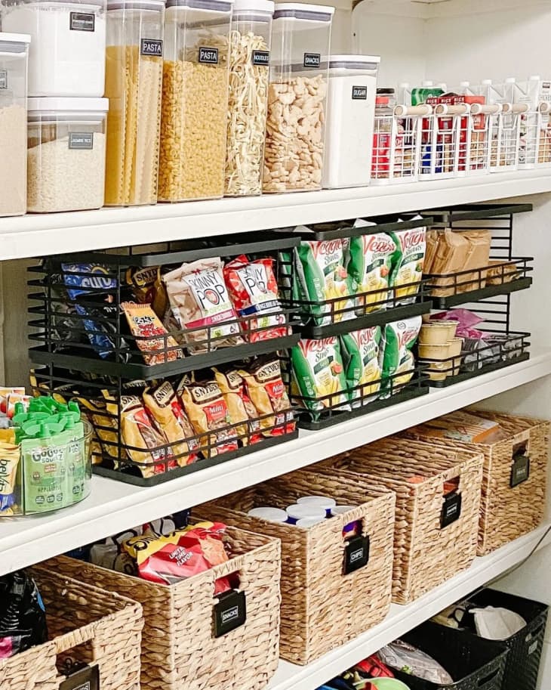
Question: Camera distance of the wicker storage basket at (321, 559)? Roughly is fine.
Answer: 3.1 m

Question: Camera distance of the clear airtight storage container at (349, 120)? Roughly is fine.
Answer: 3.1 m

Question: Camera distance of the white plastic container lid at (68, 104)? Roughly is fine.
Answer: 2.5 m

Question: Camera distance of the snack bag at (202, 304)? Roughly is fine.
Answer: 2.9 m

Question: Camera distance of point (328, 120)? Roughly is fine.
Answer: 3.1 m

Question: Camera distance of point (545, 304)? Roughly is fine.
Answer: 4.0 m

